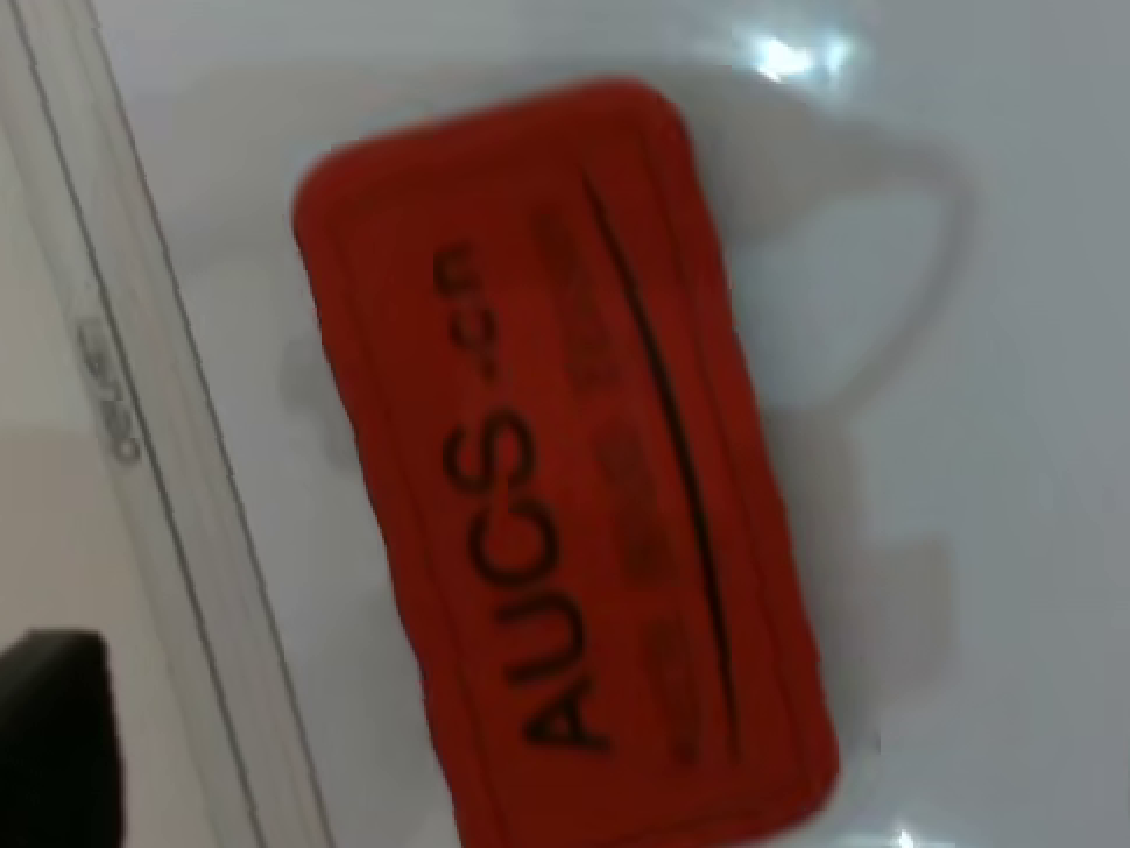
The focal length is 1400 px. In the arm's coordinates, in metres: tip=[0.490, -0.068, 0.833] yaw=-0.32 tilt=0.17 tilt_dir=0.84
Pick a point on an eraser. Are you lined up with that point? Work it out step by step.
Eraser: at (562, 492)
Going straight down, the gripper lands at: (572, 425)
Offset right in the image ≈ -0.001 m
Offset up in the image ≈ -0.009 m
Image right, in the arm's axes = (cos(yaw), sin(yaw)) = (cos(-0.32), sin(-0.32)) = (0.949, -0.315)
Image up, in the arm's axes = (-sin(yaw), cos(yaw)) = (0.315, 0.949)
Move = offset right × image right + offset up × image up = -0.001 × (0.949, -0.315) + (-0.009) × (0.315, 0.949) = (-0.004, -0.008) m
New position = tip + move = (0.490, -0.068) + (-0.004, -0.008) = (0.486, -0.076) m
Length of the move = √((-0.004)² + (-0.008)²) = 0.009 m
Lined up (within 0.02 m)? 0.009 < 0.02, so yes
